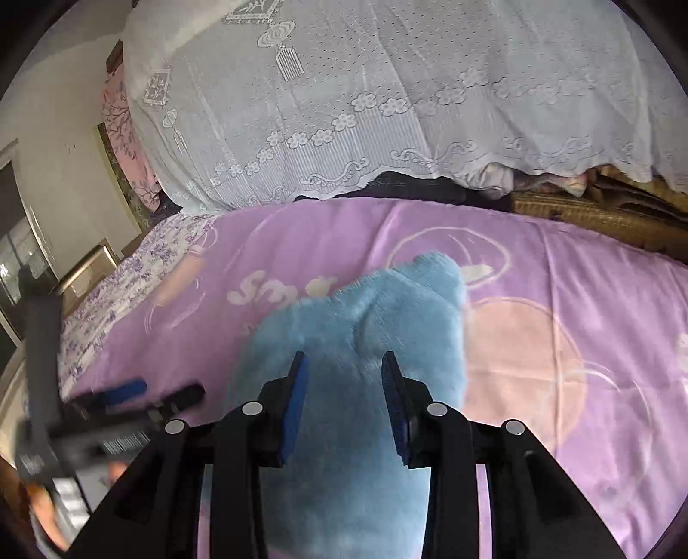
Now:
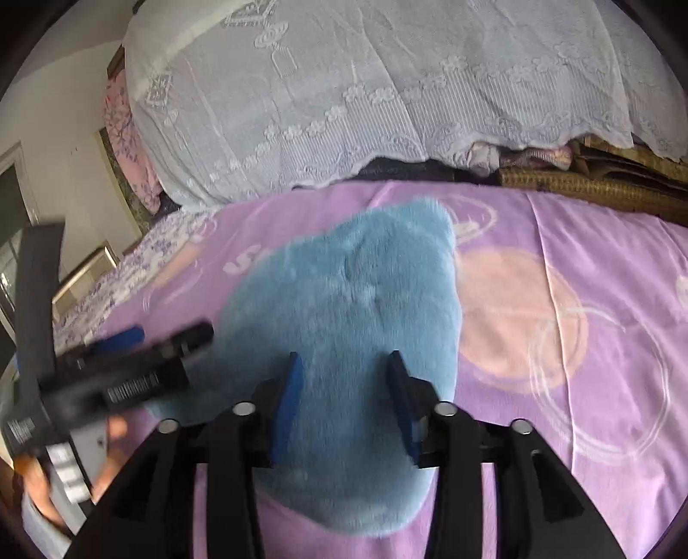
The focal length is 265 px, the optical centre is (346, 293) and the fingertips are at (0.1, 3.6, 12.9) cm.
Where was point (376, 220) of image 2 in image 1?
[385, 283]
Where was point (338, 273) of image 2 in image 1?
[346, 343]
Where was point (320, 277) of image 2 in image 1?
[328, 346]
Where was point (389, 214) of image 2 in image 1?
[398, 275]
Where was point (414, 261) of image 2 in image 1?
[423, 329]
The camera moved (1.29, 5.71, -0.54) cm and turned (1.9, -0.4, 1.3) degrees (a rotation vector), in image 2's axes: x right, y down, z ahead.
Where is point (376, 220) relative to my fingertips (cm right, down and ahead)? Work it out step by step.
In image 1: (385, 283)
Lens distortion: small
Without the rotation = (385, 283) rotated by (-1.9, 0.4, -1.3) degrees = (387, 291)
Parallax in y = 291 - 220 = 71 px
Pixels from centre = 291 - 293 = -2 px
Depth = (focal length * move down - pixels from centre * move ahead) / parallax = (265 * 5.71 - (-2) * (-0.54)) / 71 = (1513.15 - 1.08) / 71 = 1512.07 / 71 = 21.3 cm
Right of the camera = (x - centre x) * depth / focal length = (376 - 346) * 21.3 / 265 = 2.4 cm
Down from the camera = (y - centre y) * depth / focal length = (220 - 293) * 21.3 / 265 = -5.9 cm
From the fingertips = (right, down, depth) - fingertips = (2.4, -5.9, 21.3) - (0.1, 3.6, 12.9) = (2.3, -9.5, 8.4) cm
If I closed now, would that point be between the fingertips? no
